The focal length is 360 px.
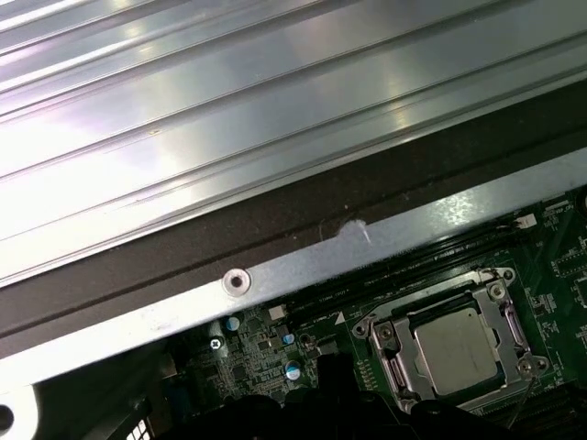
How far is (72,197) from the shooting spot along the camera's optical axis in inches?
9.46

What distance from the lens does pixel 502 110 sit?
2.62 inches

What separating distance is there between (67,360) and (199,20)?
24.0 centimetres

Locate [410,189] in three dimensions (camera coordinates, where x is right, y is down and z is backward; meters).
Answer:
(0.022, -0.007, -0.066)

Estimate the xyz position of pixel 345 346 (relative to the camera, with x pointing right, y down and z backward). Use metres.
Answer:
(0.031, 0.070, -0.213)

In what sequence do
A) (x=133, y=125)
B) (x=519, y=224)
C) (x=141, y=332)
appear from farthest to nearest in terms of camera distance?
(x=133, y=125)
(x=519, y=224)
(x=141, y=332)

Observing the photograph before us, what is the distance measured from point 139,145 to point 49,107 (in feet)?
0.213

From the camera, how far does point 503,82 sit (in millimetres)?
245

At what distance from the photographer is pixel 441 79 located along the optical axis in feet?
0.801

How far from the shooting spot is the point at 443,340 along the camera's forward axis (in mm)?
206

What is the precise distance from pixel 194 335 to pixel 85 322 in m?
0.156

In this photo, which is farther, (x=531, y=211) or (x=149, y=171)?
(x=149, y=171)

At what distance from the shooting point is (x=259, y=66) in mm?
241

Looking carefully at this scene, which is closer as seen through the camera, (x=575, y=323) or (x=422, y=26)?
(x=575, y=323)

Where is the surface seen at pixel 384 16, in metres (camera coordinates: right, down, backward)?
(0.063, -0.141, -0.242)

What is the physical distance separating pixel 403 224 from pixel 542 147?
3.0cm

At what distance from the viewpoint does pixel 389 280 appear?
0.699ft

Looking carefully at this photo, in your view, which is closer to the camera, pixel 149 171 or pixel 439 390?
pixel 439 390

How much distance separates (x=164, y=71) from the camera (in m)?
0.241

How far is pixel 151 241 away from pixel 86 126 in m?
0.218

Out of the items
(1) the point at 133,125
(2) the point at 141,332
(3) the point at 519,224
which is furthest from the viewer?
(1) the point at 133,125

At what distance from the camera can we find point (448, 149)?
0.066 metres

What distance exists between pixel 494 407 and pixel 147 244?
22.9 cm
